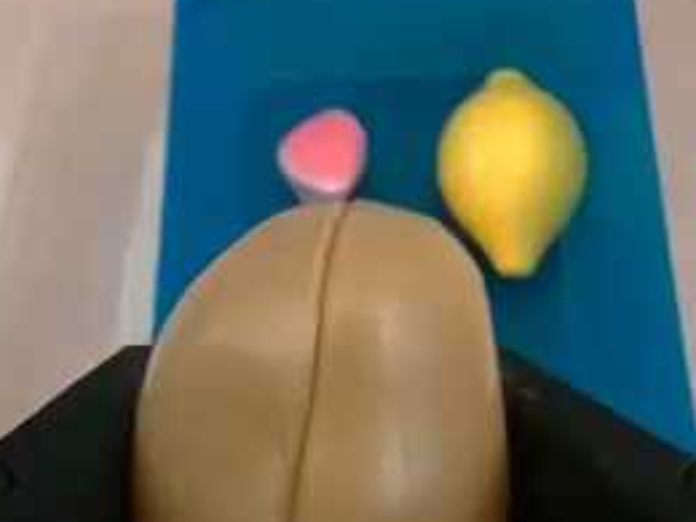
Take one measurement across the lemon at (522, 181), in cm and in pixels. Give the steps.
Actual span ≈ 4.5 cm
Edge pixels: (454, 113), (564, 223)
Span in the image = √((564 - 454)² + (223 - 113)²) = 156 px
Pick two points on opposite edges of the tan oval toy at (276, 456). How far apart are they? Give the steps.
Actual span ≈ 3.6 cm
Edge pixels: (135, 456), (507, 456)
Span in the image = 507 - 135 = 372 px
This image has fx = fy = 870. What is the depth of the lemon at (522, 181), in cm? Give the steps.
Distance = focal length × actual span / span in the image = 870 × 4.5 / 156 = 25.1 cm
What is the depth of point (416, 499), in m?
0.076
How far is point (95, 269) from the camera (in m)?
0.296
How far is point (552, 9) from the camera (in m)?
0.266
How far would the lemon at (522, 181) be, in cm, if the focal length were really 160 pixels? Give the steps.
Distance = focal length × actual span / span in the image = 160 × 4.5 / 156 = 4.6 cm
